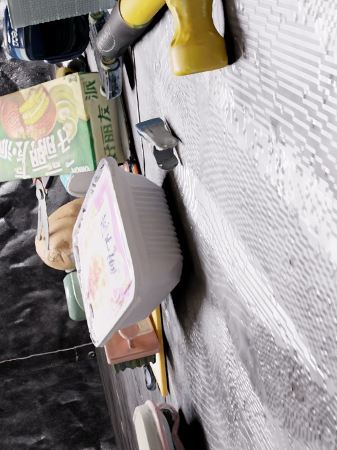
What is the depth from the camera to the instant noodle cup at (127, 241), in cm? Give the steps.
Opposite edges: (107, 157), (139, 321)
Actual size across the line of sight ≈ 16.2 cm
Apparent size = √((139 − 107)² + (321 − 157)²) = 167 px
Focal length ≈ 570 px
Distance from the camera = focal length × actual size / apparent size = 570 × 16.2 / 167 = 55.3 cm
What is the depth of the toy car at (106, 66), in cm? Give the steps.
Opposite edges: (98, 11), (115, 97)
Actual size across the line of sight ≈ 9.2 cm
Apparent size = √((115 − 98)² + (97 − 11)²) = 88 px
Distance from the camera = focal length × actual size / apparent size = 570 × 9.2 / 88 = 59.6 cm
